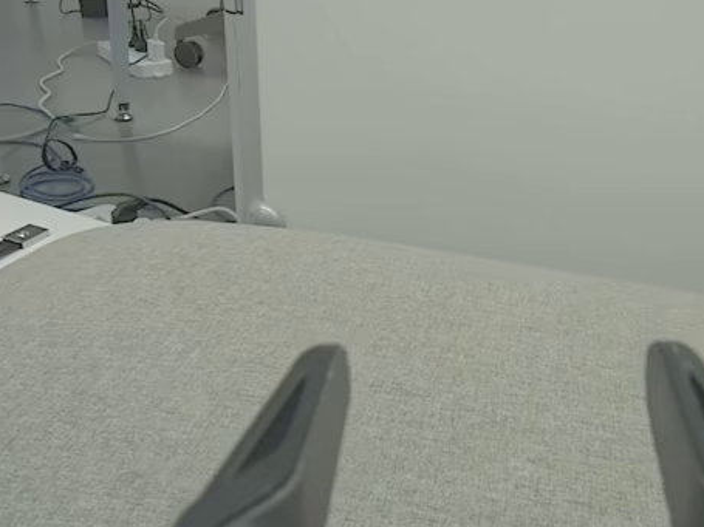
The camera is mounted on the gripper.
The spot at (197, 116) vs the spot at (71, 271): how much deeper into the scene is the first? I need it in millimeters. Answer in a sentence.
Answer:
The additional distance from the camera to the spot at (197, 116), beyond the spot at (71, 271), is 1280 millimetres.
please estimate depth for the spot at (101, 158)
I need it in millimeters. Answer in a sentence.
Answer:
The camera depth at the spot at (101, 158) is 1500 millimetres.
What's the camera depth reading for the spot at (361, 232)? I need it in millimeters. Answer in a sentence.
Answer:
The distance from the camera to the spot at (361, 232) is 753 millimetres.
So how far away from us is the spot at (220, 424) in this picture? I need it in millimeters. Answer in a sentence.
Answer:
Looking through the camera, the spot at (220, 424) is about 315 millimetres away.
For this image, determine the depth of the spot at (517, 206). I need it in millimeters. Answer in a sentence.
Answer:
From the lens, the spot at (517, 206) is about 686 millimetres away.
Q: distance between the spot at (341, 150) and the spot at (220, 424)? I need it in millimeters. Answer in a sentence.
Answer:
The Euclidean distance from the spot at (341, 150) to the spot at (220, 424) measures 442 millimetres.
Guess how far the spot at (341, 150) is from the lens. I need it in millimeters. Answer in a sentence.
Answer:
The camera is separated from the spot at (341, 150) by 720 millimetres.
